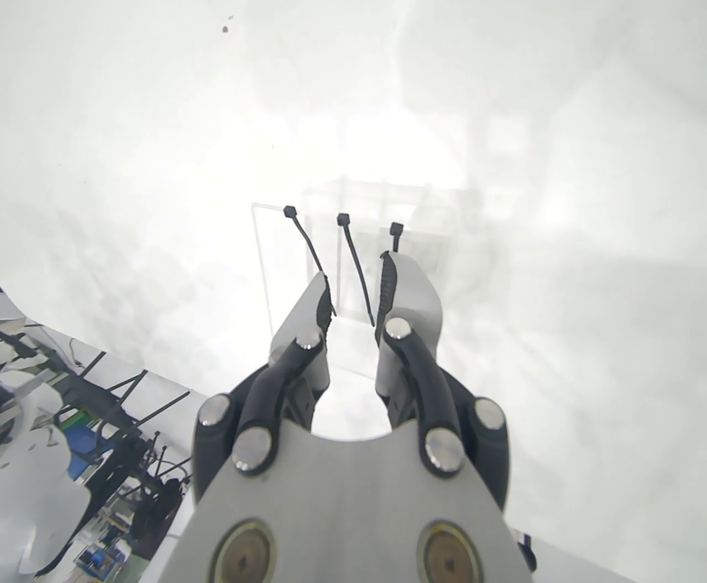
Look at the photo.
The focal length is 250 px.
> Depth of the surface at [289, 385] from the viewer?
about 7.2 centimetres
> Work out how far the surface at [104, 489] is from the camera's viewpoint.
about 243.2 centimetres
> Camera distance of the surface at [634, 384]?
about 13.3 centimetres
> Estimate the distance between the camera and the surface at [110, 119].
about 16.9 centimetres
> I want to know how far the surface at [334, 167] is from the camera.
about 13.7 centimetres
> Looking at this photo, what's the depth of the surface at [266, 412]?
about 6.3 centimetres
